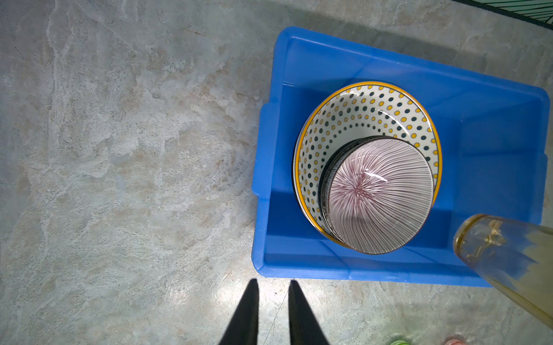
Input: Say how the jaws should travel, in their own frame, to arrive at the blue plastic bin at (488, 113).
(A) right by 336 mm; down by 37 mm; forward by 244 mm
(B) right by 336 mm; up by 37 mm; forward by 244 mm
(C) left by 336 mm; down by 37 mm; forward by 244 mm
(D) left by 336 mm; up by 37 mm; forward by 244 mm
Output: B
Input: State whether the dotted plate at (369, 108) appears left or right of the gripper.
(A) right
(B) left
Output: A
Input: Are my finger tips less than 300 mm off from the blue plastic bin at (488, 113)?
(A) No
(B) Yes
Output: A
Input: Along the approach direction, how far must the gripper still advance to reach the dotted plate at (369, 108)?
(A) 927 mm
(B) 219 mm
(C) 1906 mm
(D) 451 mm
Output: B
